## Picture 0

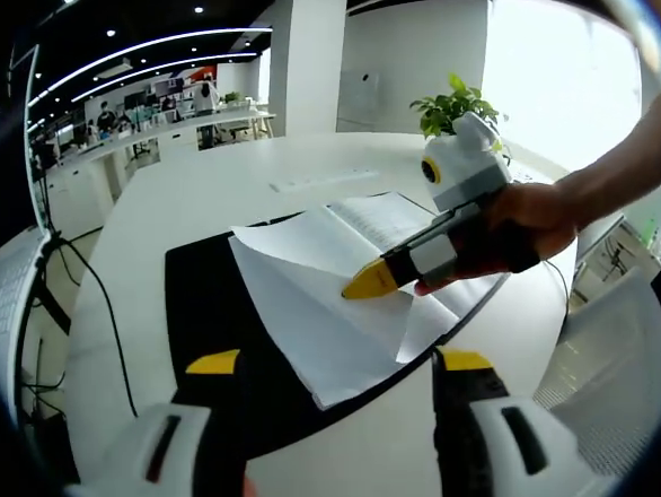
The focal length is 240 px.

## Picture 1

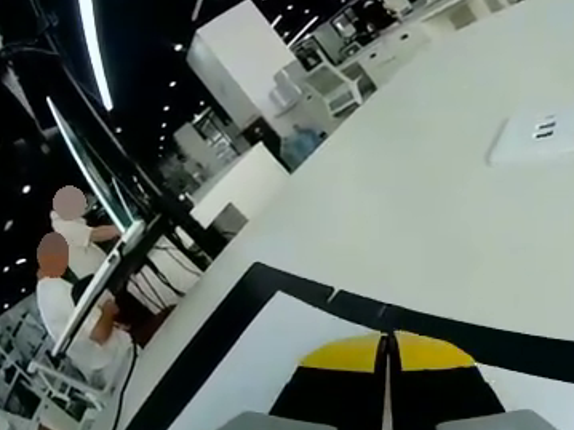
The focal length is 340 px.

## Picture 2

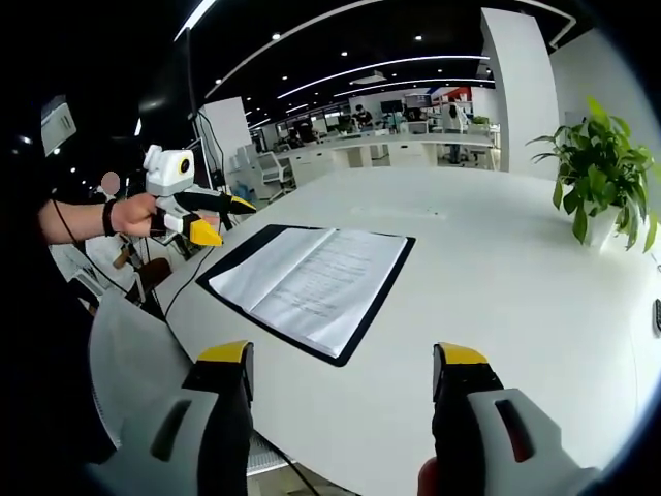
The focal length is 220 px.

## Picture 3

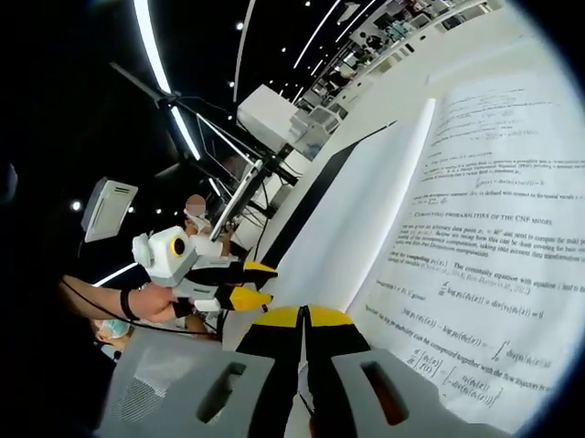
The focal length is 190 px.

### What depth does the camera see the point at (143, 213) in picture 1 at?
~50.0 centimeters

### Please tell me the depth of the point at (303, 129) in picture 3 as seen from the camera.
~359.3 centimeters

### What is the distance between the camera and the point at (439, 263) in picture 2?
~36.9 centimeters

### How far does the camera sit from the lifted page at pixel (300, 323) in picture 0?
~23.9 centimeters

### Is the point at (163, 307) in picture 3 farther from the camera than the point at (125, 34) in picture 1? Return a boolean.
false

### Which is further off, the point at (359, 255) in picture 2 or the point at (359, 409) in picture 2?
the point at (359, 255) in picture 2

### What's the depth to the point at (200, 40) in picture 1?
~411.0 centimeters

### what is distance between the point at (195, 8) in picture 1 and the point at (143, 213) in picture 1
~445.3 centimeters

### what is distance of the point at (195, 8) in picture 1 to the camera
~385.8 centimeters

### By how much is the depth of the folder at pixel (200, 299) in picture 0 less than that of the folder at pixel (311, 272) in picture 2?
15.7 centimeters

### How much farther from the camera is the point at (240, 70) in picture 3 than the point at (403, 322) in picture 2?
273.8 centimeters

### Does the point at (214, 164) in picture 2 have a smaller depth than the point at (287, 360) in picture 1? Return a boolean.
false

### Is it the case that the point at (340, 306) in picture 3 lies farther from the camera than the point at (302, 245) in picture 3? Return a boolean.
false

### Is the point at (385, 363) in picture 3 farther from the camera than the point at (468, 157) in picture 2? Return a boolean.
false

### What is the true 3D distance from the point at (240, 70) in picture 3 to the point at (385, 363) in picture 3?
~463.9 centimeters

